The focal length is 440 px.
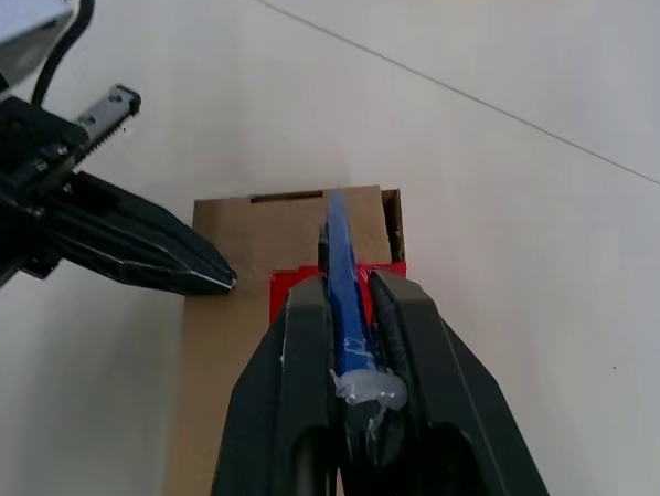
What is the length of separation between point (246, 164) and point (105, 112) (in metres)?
0.127

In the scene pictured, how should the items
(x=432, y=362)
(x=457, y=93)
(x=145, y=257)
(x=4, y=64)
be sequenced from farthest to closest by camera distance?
(x=457, y=93), (x=145, y=257), (x=4, y=64), (x=432, y=362)

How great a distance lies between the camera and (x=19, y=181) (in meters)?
0.148

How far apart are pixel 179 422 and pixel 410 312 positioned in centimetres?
12.1

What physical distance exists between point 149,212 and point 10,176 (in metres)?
0.048

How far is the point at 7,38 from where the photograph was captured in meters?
0.120

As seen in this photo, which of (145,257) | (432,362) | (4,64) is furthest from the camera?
(145,257)

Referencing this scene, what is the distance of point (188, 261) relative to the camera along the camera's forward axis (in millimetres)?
173

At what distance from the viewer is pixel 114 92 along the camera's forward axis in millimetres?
179

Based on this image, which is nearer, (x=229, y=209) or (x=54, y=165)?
(x=54, y=165)

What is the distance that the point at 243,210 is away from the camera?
0.675 feet

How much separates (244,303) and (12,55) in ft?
0.365

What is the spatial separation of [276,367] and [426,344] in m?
0.023

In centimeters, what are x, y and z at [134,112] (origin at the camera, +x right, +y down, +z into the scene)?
(-8.2, -5.7, 18.2)

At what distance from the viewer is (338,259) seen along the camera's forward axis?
0.318 feet

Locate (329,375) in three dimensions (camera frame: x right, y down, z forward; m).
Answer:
(0.000, 0.019, 0.064)

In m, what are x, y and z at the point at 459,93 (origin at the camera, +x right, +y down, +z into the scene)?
(0.098, -0.117, 0.329)

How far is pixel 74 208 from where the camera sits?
0.163 metres

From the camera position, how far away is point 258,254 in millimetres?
191

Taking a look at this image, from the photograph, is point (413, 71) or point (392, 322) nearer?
point (392, 322)

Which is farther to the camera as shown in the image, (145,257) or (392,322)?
(145,257)

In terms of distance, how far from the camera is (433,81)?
1.101 feet

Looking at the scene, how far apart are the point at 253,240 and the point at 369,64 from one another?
216 mm
